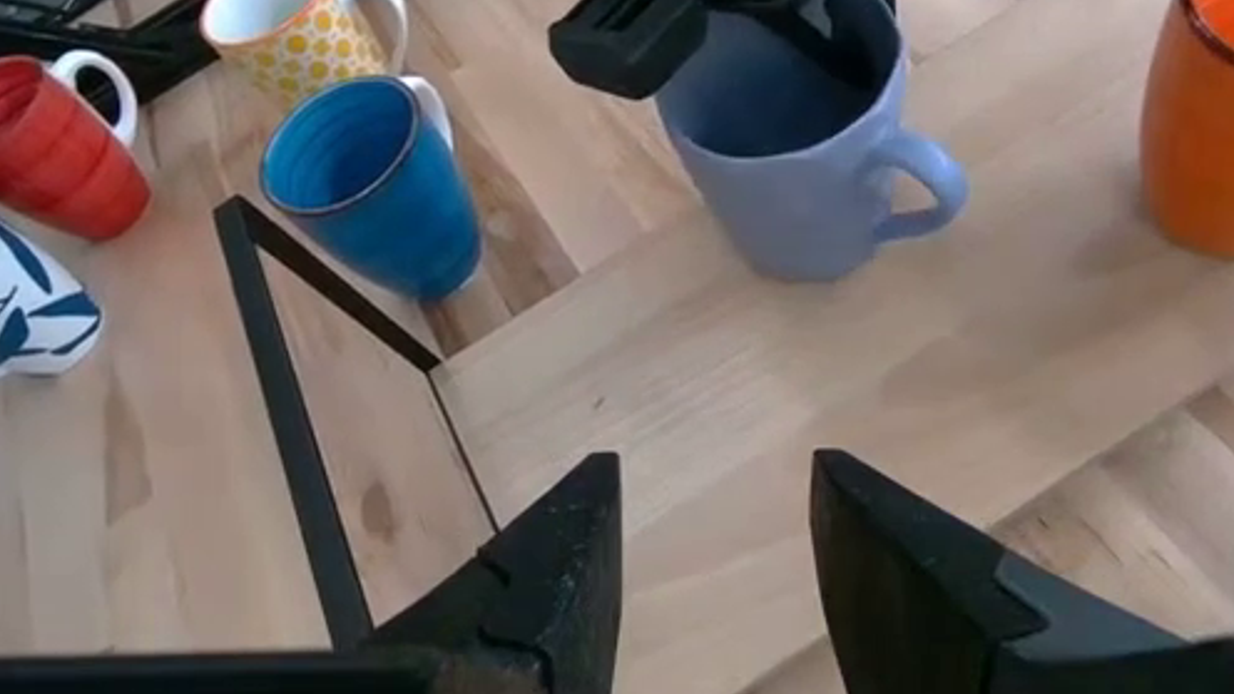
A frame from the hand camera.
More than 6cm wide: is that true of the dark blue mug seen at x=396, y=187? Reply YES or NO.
YES
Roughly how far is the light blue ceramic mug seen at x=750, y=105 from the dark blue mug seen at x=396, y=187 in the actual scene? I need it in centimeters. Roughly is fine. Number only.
17
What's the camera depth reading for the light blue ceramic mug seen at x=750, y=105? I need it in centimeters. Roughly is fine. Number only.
31
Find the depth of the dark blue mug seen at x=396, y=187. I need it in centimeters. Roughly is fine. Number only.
38
